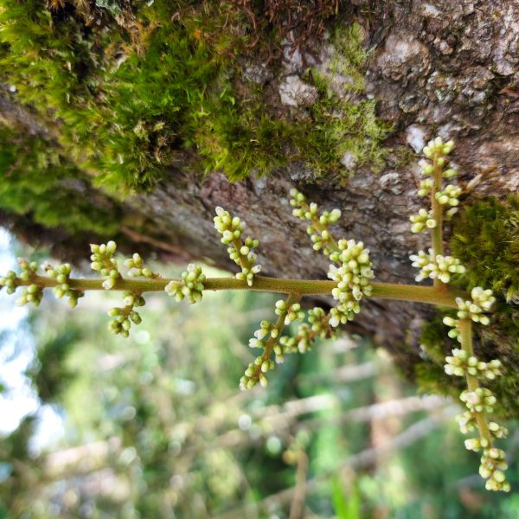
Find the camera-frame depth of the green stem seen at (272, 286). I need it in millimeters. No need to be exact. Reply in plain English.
The green stem seen at (272, 286) appears at a camera distance of 186 mm.
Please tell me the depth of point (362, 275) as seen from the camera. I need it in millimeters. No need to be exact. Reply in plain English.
The z-distance from the camera to point (362, 275) is 182 mm.
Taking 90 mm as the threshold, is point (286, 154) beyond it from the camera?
Yes
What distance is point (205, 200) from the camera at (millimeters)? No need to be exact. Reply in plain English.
From where the picture was taken, point (205, 200) is about 221 mm away.
